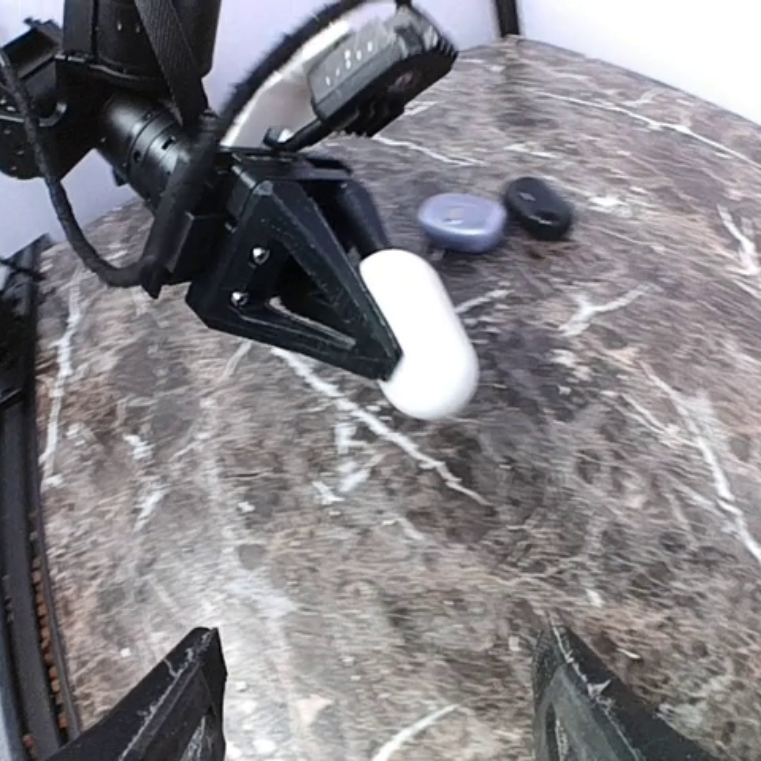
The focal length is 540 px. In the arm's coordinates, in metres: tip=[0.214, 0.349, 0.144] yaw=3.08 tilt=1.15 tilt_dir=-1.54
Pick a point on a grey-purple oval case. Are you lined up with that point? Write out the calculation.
Grey-purple oval case: at (463, 222)
Going straight down, the gripper lands at: (446, 712)
Error right in the image ≈ 0.036 m
Error up in the image ≈ 0.290 m
Image right, in the arm's axes = (cos(yaw), sin(yaw)) = (cos(3.08), sin(3.08)) = (-0.998, 0.062)
Image up, in the arm's axes = (-sin(yaw), cos(yaw)) = (-0.062, -0.998)
Move = error right * image right + error up * image up = 0.036 * (-0.998, 0.062) + 0.290 * (-0.062, -0.998) = (-0.054, -0.287) m
New position = tip + move = (0.214, 0.349) + (-0.054, -0.287) = (0.160, 0.062) m
Length of the move = sqrt((-0.054)^2 + (-0.287)^2) = 0.292 m
Lined up (within 0.02 m)? 0.292 >= 0.02, so no
